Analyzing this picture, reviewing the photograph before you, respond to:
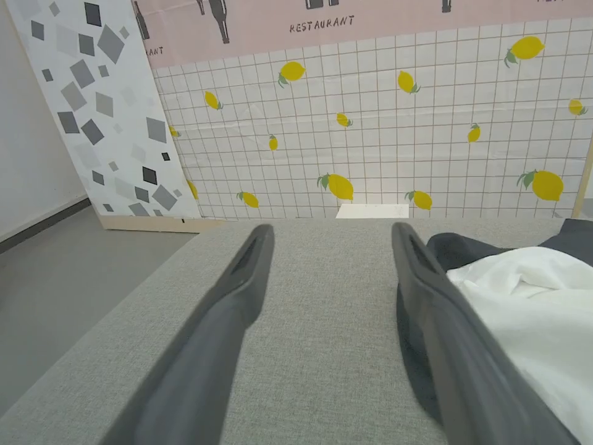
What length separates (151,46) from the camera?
96.3 cm

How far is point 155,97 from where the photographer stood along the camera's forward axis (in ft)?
3.452

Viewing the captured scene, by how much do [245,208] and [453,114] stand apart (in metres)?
0.775

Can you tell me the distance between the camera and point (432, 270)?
0.294ft

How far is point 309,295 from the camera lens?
325mm

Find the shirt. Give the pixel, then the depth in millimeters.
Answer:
(577, 334), 192 millimeters

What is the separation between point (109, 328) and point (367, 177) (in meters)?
0.787

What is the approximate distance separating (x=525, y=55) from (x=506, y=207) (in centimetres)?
42.1

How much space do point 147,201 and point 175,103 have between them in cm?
47.7

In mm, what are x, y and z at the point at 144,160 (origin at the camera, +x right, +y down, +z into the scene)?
(-590, -243, 1212)

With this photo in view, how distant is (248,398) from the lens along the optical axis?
24.0 cm

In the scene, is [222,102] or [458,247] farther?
[222,102]

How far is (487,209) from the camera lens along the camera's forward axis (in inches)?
34.76

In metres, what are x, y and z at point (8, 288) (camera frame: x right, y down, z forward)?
(-1.112, 0.257, 1.219)

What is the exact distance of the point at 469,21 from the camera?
0.676 metres

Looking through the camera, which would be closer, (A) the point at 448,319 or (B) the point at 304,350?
(A) the point at 448,319

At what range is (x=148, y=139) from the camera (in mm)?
1155

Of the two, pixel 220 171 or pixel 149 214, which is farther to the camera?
pixel 149 214
